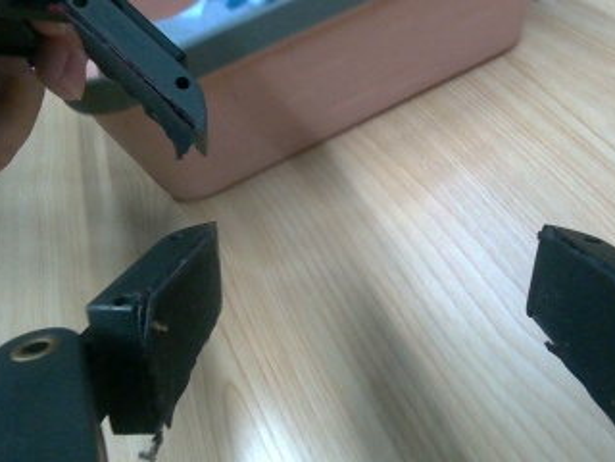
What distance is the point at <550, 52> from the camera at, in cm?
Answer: 24.3 cm
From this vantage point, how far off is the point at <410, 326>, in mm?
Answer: 172 mm
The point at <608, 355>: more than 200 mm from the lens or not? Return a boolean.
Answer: False
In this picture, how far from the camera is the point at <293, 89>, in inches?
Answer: 8.2 in
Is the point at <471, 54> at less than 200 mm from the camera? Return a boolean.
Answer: False
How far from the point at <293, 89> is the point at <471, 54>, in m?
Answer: 0.115 m
